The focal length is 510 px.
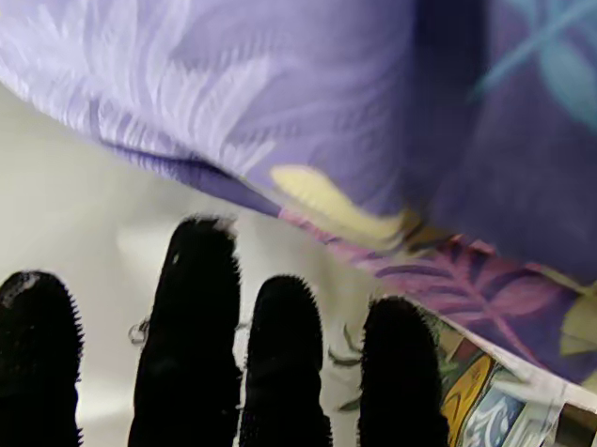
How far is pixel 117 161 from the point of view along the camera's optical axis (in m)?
0.637

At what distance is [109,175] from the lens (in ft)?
2.078

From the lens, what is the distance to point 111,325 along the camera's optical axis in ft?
2.219

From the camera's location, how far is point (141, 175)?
0.679 m

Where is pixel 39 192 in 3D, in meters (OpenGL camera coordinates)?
(-0.288, 0.034, -0.559)

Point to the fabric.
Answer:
(530, 66)

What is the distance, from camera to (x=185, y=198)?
0.745m

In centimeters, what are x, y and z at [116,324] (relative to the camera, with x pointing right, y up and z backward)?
(-25.0, -13.8, -68.1)

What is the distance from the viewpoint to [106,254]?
0.667 m

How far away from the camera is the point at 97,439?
0.679 metres

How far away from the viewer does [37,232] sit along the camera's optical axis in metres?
0.568
